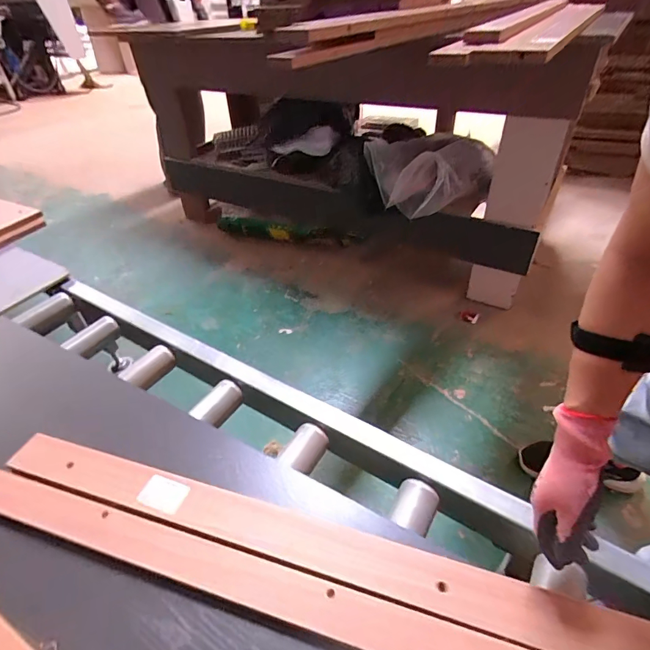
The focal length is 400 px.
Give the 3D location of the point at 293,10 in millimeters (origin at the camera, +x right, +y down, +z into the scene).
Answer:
(-101, -1013, 1275)

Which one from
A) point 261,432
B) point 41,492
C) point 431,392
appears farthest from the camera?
point 431,392

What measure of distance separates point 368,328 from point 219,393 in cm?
72.5

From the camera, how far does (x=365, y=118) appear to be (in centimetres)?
175.4

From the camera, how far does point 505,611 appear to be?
1.418ft

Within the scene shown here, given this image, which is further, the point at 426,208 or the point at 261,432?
the point at 426,208

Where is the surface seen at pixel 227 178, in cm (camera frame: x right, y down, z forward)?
(-43.6, -65.7, 177.0)

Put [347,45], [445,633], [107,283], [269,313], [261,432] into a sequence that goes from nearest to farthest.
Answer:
[445,633] < [347,45] < [261,432] < [269,313] < [107,283]

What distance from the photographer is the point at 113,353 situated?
4.086ft

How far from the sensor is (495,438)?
996 millimetres

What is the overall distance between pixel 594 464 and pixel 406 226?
1182 mm

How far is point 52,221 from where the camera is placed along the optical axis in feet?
7.096

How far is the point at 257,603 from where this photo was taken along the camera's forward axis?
17.88 inches

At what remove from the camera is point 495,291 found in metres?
1.379

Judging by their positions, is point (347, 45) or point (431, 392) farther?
point (431, 392)

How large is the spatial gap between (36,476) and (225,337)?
0.790m

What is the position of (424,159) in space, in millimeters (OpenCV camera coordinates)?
(313, -521, 1249)

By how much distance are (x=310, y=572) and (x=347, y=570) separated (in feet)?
0.146

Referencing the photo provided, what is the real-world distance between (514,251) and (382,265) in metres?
0.458

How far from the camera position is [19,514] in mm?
550

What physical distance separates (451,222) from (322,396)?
2.526ft

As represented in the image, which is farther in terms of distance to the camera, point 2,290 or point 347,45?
point 2,290

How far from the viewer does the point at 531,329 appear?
49.87 inches
